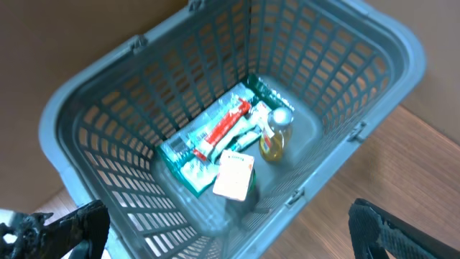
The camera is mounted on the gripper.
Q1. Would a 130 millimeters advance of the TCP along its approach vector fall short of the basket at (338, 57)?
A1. Yes

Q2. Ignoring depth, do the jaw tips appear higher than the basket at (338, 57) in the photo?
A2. No

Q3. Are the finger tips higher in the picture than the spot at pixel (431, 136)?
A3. No

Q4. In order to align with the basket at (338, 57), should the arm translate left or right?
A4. Right

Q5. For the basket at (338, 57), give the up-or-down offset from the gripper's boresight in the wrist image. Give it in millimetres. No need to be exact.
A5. Up 11 millimeters

